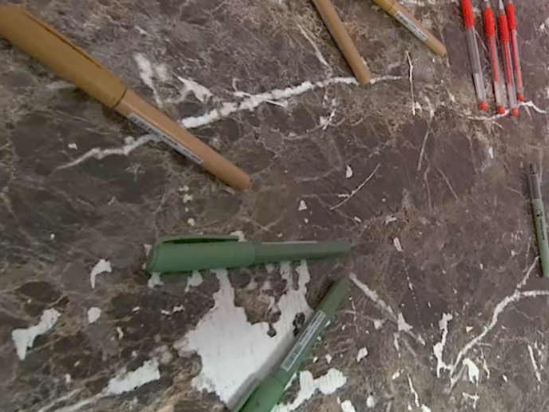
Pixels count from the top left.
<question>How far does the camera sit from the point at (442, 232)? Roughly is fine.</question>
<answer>About 45 centimetres</answer>
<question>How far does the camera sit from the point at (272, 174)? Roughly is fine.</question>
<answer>About 35 centimetres</answer>
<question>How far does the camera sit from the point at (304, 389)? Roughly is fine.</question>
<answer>About 34 centimetres</answer>
